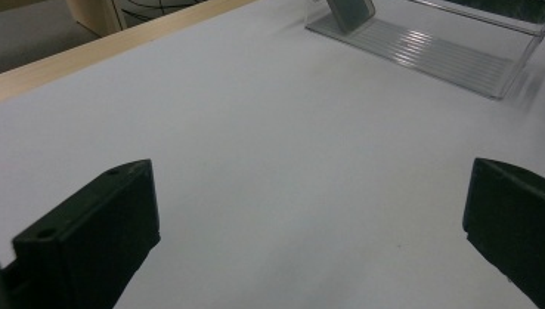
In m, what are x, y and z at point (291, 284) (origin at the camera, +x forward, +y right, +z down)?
(0.193, 0.012, 0.078)

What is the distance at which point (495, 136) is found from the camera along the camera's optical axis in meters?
0.28

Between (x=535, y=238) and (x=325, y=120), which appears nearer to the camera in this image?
(x=535, y=238)

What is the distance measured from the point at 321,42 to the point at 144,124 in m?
0.24

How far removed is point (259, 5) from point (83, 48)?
0.825 feet

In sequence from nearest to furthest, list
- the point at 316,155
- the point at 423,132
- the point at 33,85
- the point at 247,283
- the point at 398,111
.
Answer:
the point at 247,283 → the point at 316,155 → the point at 423,132 → the point at 398,111 → the point at 33,85

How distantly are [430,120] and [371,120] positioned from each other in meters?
0.06

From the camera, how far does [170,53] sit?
38.1 centimetres

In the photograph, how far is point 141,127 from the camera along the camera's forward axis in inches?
11.38

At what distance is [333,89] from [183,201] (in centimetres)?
19.2

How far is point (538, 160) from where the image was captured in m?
0.27

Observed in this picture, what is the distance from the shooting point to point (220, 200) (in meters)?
0.23

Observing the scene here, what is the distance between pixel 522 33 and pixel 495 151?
0.367 feet

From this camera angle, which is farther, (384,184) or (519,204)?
(384,184)

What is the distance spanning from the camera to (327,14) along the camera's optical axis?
0.41m

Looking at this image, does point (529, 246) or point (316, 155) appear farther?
point (316, 155)

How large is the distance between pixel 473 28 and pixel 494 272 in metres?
0.24

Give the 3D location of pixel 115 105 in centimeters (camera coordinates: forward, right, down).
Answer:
(31.0, -14.9, -4.7)

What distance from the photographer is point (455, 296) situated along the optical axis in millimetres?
188

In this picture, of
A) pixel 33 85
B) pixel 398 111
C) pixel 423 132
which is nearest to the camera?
pixel 423 132

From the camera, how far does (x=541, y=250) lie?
0.07 meters

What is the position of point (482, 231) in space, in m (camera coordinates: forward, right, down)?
(0.088, 0.059, 0.022)

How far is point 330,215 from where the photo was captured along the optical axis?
22.7 centimetres
